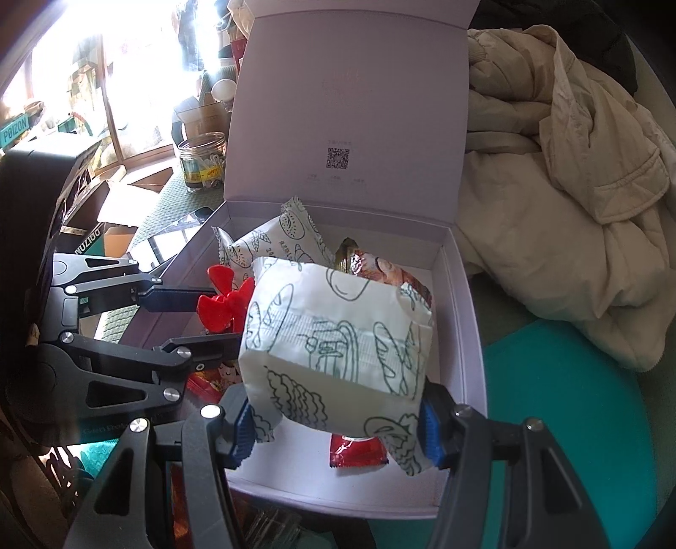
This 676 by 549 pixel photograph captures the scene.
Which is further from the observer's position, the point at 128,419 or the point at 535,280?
the point at 535,280

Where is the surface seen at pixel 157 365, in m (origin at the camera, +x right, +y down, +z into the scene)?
(-0.076, 0.031, 0.090)

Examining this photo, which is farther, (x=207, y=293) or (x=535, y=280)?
(x=535, y=280)

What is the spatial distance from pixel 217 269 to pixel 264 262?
0.064m

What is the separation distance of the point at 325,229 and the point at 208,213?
0.560 ft

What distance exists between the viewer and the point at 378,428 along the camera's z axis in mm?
80

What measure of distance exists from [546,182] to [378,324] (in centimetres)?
25.0

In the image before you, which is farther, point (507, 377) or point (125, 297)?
point (507, 377)

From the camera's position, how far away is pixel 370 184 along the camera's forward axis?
213mm

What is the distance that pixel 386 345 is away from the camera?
0.083 meters

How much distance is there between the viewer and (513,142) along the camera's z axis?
0.650 feet

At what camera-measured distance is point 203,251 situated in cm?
21.3

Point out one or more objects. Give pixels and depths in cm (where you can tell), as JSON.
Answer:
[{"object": "open lilac box", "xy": [469, 338], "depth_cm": 14.9}, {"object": "white bread packet", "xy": [338, 338], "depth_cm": 8.3}, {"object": "beige jacket", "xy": [571, 190]}, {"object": "red ketchup sachet", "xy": [357, 452], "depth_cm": 13.9}]

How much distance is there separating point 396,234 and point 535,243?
0.141m

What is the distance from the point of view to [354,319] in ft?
0.282

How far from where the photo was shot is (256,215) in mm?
241

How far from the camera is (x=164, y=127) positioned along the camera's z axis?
160.0 centimetres

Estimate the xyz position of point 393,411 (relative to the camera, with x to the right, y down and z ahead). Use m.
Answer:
(0.019, 0.039, 0.078)
